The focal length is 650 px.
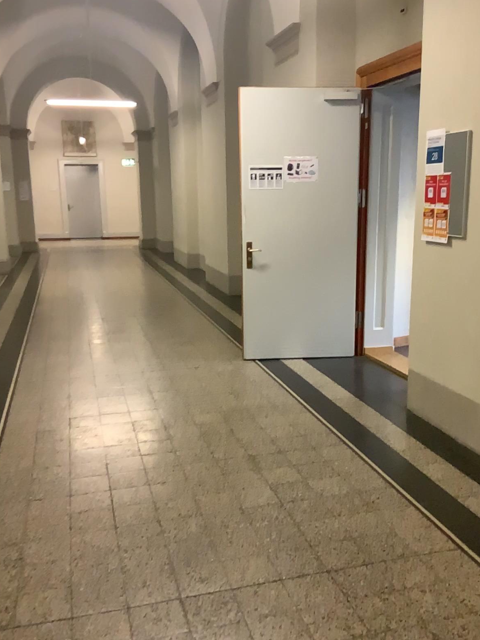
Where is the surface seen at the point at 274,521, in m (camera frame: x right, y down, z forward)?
(0.16, 0.94, 3.04)

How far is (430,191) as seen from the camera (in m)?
3.93

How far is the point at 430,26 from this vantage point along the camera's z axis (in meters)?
3.94

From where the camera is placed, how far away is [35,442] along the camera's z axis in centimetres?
403

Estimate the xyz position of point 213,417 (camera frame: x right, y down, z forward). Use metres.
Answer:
(-0.18, 0.66, 4.43)

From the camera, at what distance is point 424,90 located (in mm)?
3999

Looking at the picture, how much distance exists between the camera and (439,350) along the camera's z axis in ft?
13.4

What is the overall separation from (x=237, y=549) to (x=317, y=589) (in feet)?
1.41

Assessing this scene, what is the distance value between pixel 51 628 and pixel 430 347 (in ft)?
9.21

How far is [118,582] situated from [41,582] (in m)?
0.30

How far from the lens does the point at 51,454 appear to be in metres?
3.84

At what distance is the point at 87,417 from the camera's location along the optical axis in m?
4.43

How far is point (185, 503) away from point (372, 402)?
1879 mm

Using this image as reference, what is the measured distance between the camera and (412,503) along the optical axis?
10.5ft

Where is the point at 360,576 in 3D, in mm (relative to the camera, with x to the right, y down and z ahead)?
(481, 1027, 2591)

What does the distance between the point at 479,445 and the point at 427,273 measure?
1.10m

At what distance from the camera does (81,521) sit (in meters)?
3.06
